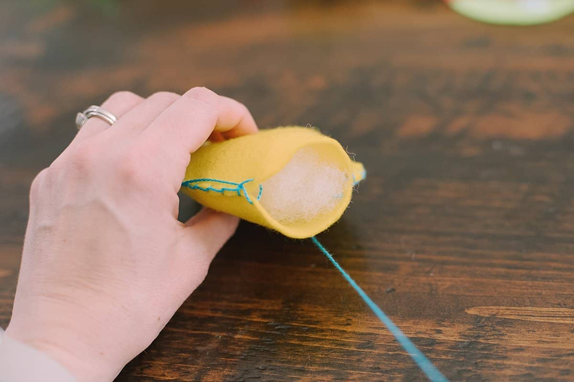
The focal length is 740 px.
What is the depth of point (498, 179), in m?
0.391
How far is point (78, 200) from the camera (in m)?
0.318
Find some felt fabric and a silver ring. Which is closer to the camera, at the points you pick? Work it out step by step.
Felt fabric: at (259, 162), depth ≈ 32.0 cm
Silver ring: at (94, 113), depth ≈ 36.6 cm
Comparison: 32.0 < 36.6
Closer: felt fabric
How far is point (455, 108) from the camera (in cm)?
44.7
